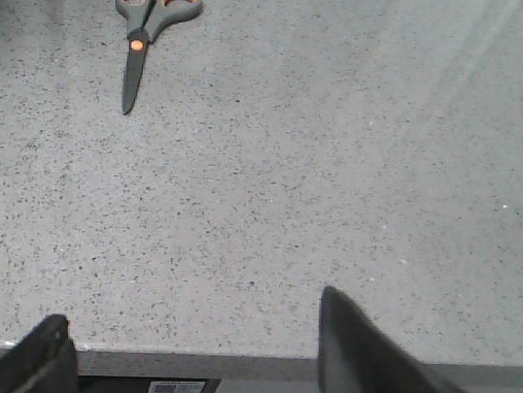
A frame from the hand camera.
need to line the fingers up with the scissors located at column 148, row 17, which way, left or right?
Left

What's the camera depth reading for the scissors located at column 148, row 17?
464 millimetres

